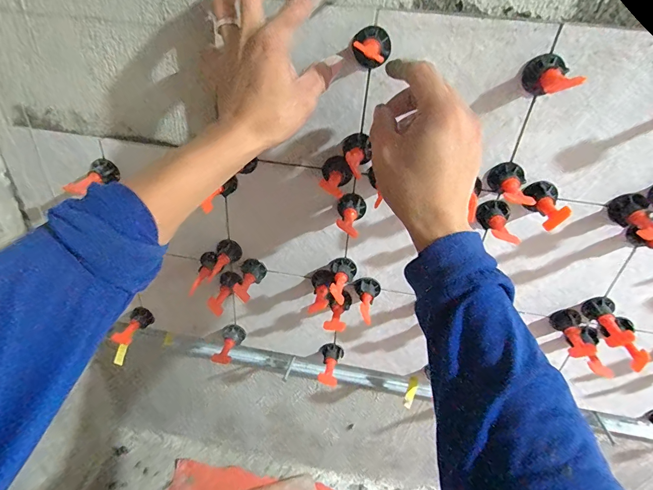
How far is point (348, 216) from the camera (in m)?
0.38
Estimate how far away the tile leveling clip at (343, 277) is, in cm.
43.5
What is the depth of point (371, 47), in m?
0.30
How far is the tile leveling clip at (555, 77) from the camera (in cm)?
29.3
